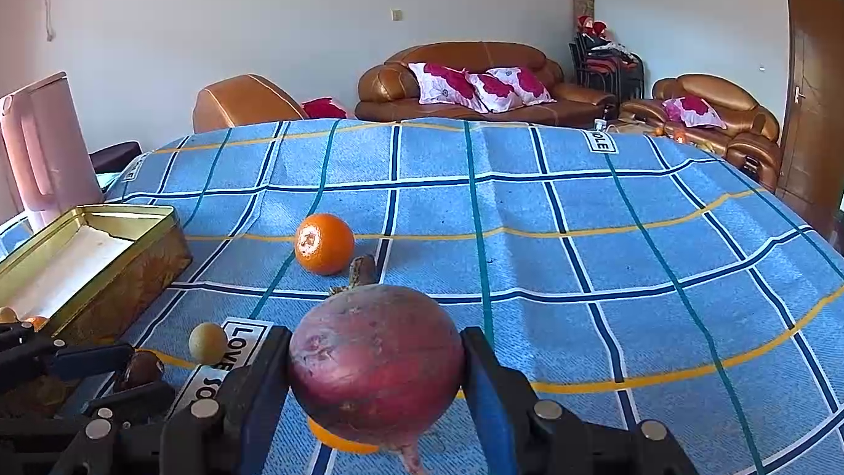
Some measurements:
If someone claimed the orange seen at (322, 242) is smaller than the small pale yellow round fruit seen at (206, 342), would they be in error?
Yes.
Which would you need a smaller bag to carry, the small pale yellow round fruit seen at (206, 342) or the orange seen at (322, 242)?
The small pale yellow round fruit.
